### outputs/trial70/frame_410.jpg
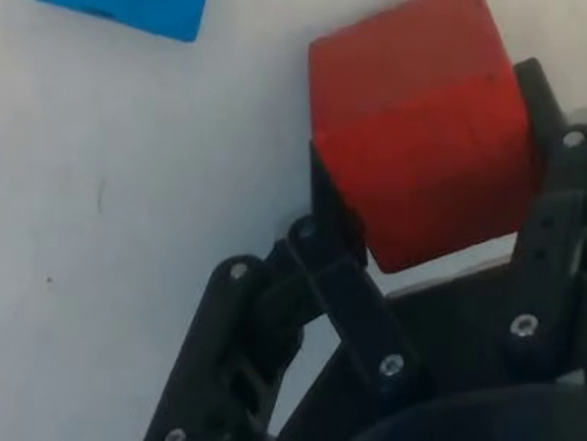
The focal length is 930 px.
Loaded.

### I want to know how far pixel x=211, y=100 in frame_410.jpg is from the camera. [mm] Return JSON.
{"answer_mm": 295}

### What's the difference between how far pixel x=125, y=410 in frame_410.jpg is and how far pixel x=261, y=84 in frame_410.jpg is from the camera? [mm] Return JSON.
{"answer_mm": 88}

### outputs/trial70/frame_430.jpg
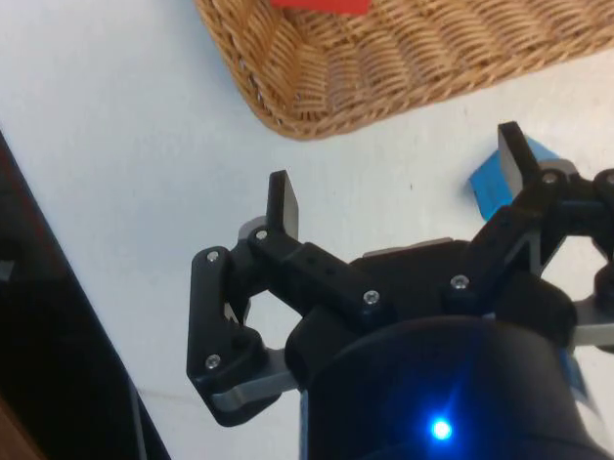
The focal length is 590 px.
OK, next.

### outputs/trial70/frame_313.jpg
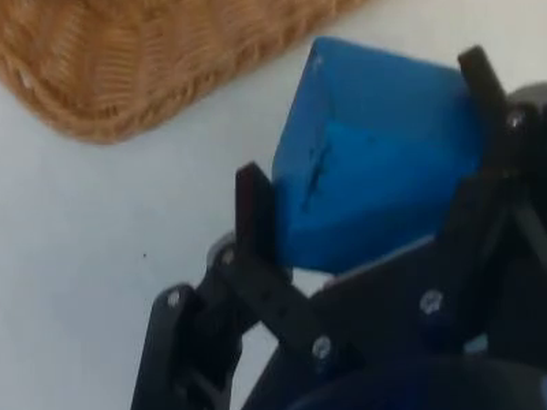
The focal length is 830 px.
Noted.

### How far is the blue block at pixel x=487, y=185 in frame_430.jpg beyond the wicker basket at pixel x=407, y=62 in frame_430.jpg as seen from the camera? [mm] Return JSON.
{"answer_mm": 72}

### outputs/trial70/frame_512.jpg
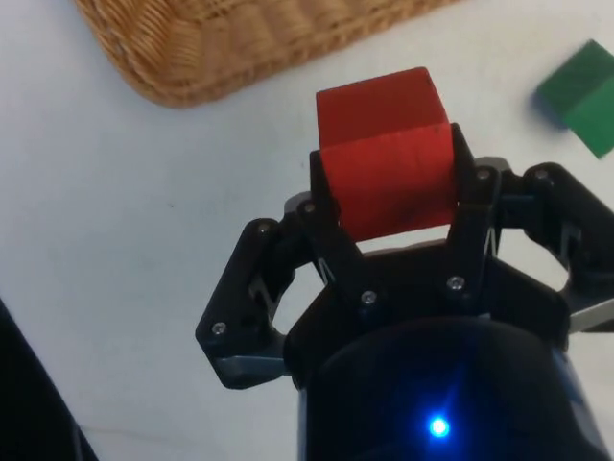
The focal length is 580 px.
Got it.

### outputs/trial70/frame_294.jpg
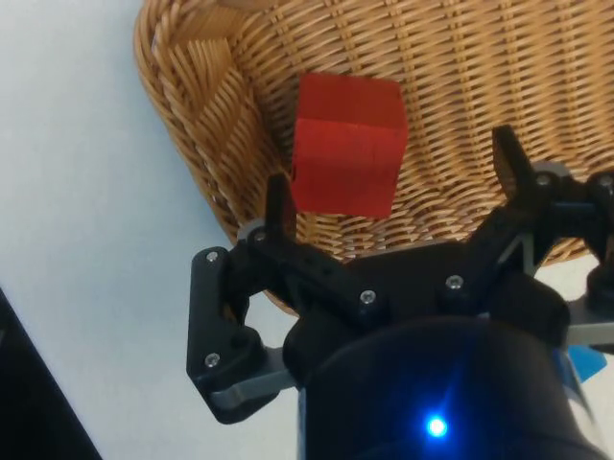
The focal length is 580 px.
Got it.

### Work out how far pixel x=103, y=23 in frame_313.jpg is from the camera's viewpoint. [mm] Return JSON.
{"answer_mm": 416}

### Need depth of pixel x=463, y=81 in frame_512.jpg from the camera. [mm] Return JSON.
{"answer_mm": 428}

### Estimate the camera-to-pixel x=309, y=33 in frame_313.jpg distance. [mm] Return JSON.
{"answer_mm": 357}

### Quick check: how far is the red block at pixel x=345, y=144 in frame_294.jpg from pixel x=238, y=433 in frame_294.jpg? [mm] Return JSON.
{"answer_mm": 340}

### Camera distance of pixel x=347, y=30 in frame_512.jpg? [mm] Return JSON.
{"answer_mm": 341}

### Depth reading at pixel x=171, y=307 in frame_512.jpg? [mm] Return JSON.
{"answer_mm": 551}

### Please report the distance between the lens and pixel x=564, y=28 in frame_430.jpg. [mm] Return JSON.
{"answer_mm": 317}

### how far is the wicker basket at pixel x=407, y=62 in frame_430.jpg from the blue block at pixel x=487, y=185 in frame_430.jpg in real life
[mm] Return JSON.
{"answer_mm": 118}

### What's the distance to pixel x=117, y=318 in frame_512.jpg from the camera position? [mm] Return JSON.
{"answer_mm": 557}

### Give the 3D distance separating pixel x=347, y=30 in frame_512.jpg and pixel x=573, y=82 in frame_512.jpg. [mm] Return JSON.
{"answer_mm": 178}

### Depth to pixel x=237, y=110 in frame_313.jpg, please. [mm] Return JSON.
{"answer_mm": 450}

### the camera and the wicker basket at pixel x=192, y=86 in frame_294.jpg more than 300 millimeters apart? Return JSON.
{"answer": false}

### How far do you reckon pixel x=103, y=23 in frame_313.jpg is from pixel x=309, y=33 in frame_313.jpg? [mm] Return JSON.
{"answer_mm": 117}

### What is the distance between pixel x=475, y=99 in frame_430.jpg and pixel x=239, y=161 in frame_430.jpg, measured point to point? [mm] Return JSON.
{"answer_mm": 170}

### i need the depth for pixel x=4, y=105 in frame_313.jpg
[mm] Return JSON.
{"answer_mm": 463}

